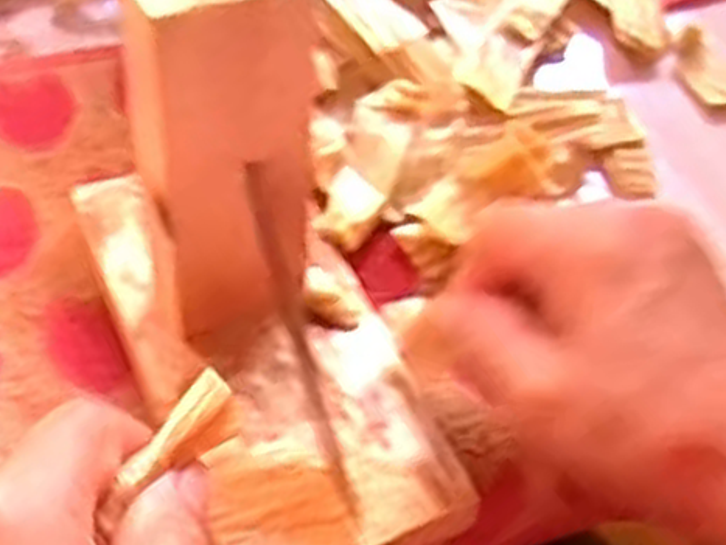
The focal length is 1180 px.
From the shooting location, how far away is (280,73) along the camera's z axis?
29.5 cm

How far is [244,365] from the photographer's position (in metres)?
0.352

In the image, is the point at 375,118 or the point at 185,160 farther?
the point at 375,118

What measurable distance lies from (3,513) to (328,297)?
138mm

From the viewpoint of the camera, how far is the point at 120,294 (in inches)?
14.39

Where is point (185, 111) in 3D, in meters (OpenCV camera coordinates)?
(-0.043, -0.039, 0.287)

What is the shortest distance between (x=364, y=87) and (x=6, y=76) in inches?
5.11

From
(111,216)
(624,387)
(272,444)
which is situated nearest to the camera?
(624,387)

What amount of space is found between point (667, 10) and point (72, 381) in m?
0.283

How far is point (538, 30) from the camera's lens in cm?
44.5

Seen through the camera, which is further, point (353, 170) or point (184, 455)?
point (353, 170)

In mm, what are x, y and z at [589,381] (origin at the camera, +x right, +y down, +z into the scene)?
(55, 26, 289)

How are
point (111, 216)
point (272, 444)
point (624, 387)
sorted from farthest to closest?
point (111, 216) → point (272, 444) → point (624, 387)

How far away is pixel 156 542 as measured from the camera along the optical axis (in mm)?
274

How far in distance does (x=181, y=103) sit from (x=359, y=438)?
0.373 ft

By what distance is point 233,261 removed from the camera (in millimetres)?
337

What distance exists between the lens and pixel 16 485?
0.835ft

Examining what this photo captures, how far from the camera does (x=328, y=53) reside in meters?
0.424

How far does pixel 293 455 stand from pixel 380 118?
0.132 meters

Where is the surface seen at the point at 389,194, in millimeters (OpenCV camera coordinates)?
(9, -27, 402)

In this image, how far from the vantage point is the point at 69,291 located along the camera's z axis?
383 millimetres

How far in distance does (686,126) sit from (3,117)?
0.251 m
